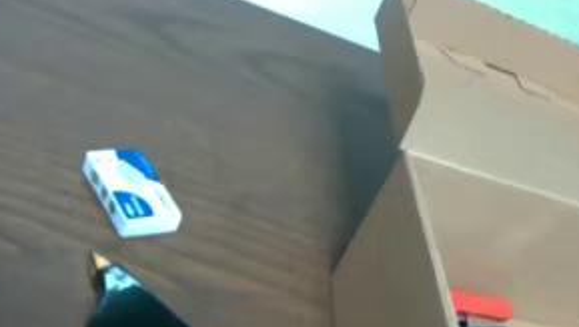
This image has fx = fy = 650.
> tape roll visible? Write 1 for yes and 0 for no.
0
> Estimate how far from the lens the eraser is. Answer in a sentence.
The camera is separated from the eraser by 0.356 m.
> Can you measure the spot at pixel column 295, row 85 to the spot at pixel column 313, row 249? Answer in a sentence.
The spot at pixel column 295, row 85 and the spot at pixel column 313, row 249 sit about 0.179 m from each other.
